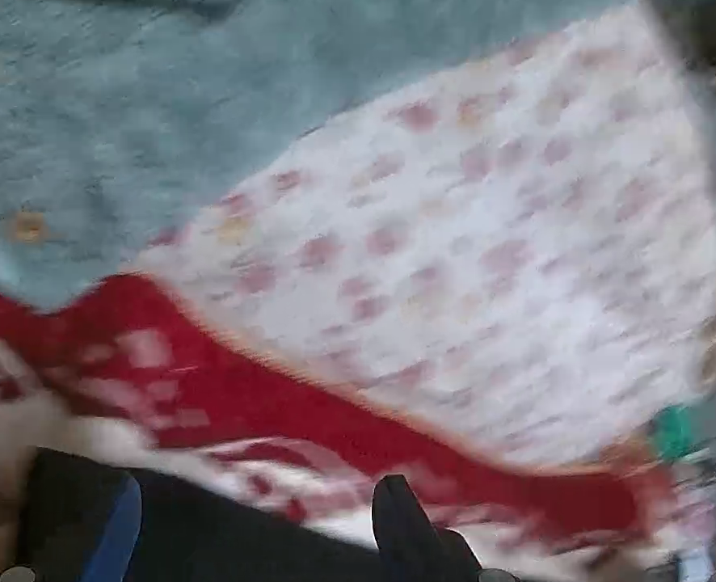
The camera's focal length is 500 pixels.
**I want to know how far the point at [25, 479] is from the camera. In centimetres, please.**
Depth: 17.8 cm.

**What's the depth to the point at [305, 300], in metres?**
0.395 m from the camera.

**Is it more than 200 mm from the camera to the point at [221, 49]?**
yep

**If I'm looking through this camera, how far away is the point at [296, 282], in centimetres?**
I'd say 38.6 cm.

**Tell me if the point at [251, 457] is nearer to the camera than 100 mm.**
nope

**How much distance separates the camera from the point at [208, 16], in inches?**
Around 11.1 in.

